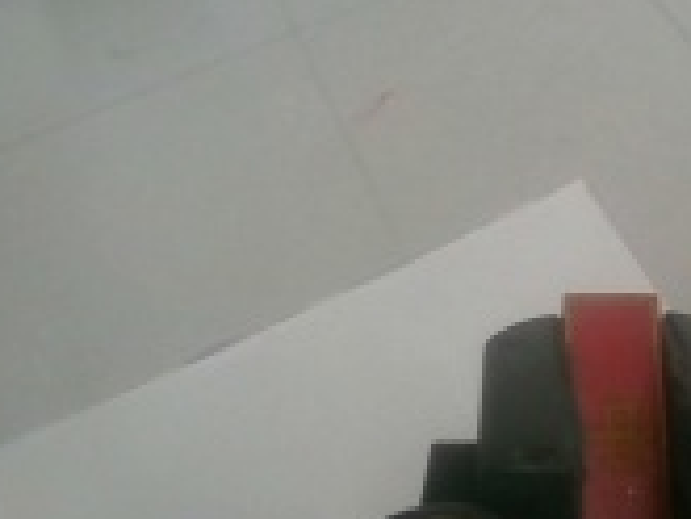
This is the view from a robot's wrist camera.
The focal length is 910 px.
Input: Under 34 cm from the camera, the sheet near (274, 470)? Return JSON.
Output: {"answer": true}
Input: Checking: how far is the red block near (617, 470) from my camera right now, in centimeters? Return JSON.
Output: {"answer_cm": 8.8}
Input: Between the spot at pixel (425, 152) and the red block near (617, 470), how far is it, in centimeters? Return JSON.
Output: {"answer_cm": 15.3}
